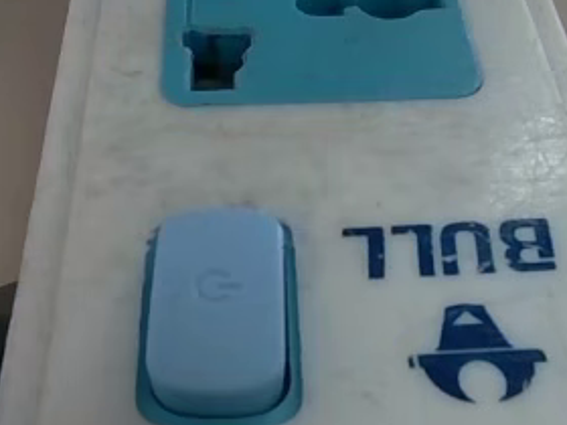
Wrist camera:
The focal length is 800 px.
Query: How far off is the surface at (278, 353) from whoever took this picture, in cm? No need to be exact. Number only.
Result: 6
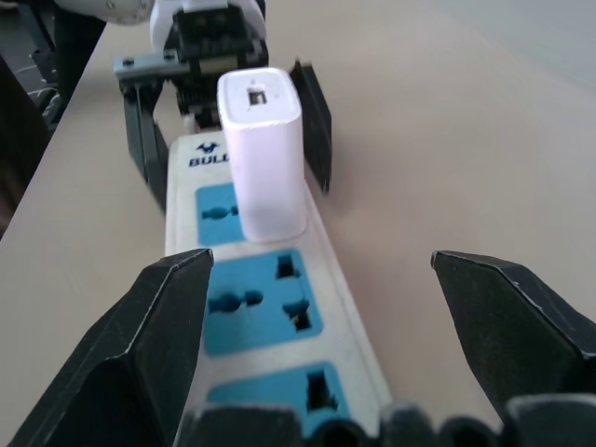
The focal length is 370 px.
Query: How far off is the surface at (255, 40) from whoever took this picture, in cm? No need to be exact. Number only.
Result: 20
